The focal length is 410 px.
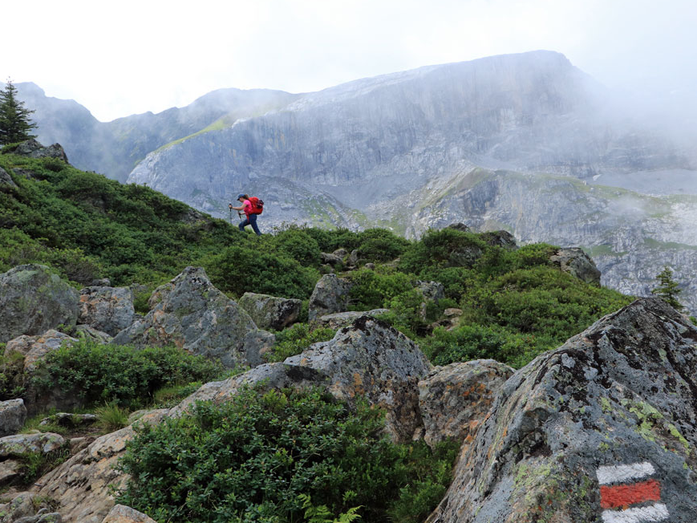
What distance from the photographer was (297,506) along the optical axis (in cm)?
394

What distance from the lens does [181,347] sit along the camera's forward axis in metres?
10.4

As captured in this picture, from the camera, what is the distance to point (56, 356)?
8236 mm

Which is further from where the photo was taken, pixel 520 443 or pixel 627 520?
pixel 520 443

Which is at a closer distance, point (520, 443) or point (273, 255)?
point (520, 443)

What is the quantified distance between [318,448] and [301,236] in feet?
75.0

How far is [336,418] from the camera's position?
5186mm

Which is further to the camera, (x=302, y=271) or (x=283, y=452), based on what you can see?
(x=302, y=271)

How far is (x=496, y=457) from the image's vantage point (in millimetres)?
3032

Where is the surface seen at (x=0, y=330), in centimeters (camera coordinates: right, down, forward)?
(-853, 169, 1029)

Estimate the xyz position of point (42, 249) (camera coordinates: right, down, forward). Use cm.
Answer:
(-1243, -46, 1706)

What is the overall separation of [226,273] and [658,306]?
53.3 ft

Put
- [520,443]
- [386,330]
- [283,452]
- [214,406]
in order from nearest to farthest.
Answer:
[520,443] → [283,452] → [214,406] → [386,330]

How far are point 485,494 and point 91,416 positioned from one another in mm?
7167

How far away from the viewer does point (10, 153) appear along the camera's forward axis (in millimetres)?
33158

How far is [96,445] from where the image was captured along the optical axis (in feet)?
18.6

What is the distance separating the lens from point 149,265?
68.4ft

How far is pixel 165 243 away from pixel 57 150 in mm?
19161

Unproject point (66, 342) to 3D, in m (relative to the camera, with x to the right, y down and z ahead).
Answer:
(-6.06, 1.75, 9.01)

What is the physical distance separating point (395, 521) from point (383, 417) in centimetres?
148

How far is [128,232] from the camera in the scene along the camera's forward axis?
77.7 ft

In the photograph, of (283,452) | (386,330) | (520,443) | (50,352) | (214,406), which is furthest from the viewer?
(50,352)

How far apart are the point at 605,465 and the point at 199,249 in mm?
24435
